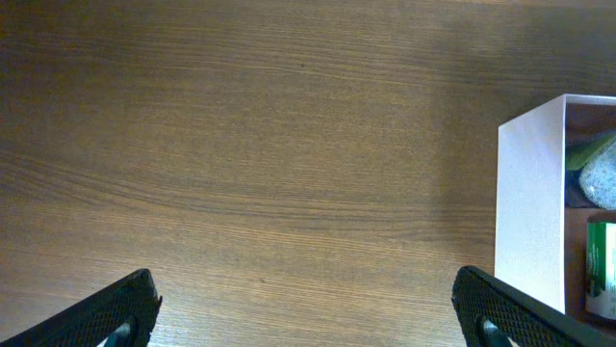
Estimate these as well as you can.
How far is it from point (483,239) over to point (242,28)?
1) 363 millimetres 2) 848 millimetres 3) 555 millimetres 4) 237 millimetres
1
i need the depth for point (458,235)
1) 144 millimetres 2) 217 millimetres 3) 326 millimetres
3
How far from the camera would you say point (242,28) is?
1) 199 millimetres 2) 376 millimetres
2
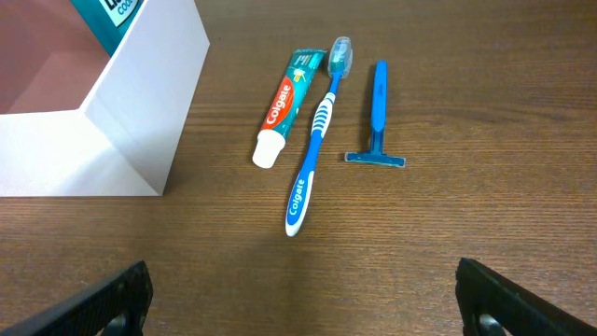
How far is it from point (565,24) over to point (187,124)?
1) 181 millimetres 2) 87 millimetres 3) 42 millimetres 4) 378 millimetres
4
i need the depth for point (394,112)
1) 713 millimetres 2) 427 millimetres 3) 1191 millimetres 4) 256 millimetres
4
How far from the camera would you say point (187,124) is?
1) 563 millimetres 2) 272 millimetres
2
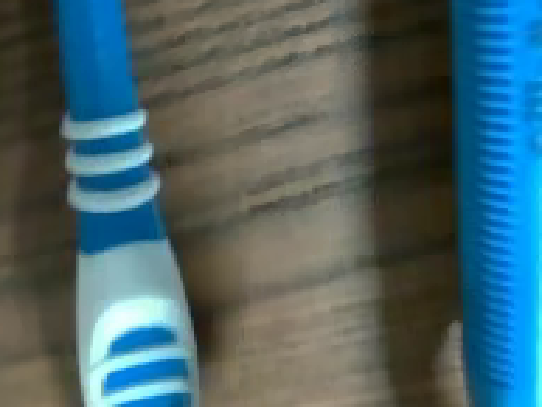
How far is it from point (262,321) over to point (234,40)?
1) 36 millimetres 2) 13 millimetres 3) 22 millimetres
1
i need the depth for point (523,366)
1) 100 millimetres 2) 48 millimetres 3) 205 millimetres 4) 422 millimetres
1
How far from the camera would you say point (122,23) is?
1) 194 millimetres 2) 91 millimetres 3) 43 millimetres 4) 20 millimetres
2
